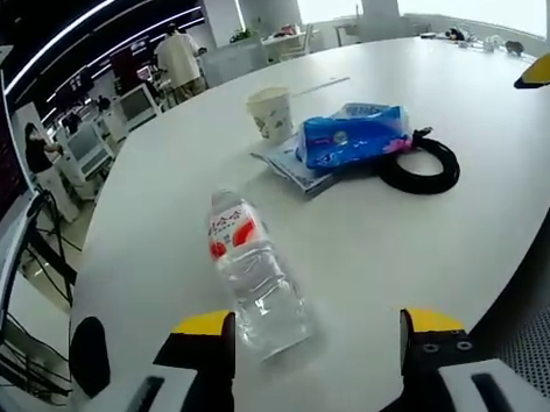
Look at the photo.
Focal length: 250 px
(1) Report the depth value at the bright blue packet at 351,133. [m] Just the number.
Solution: 0.292
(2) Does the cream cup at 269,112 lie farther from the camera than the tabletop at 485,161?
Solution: yes
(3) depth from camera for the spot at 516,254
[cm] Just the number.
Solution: 13.6
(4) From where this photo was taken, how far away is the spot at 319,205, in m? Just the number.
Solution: 0.263
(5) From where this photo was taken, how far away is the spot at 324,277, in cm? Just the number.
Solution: 19.8
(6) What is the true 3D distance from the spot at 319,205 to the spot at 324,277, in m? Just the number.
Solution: 0.089
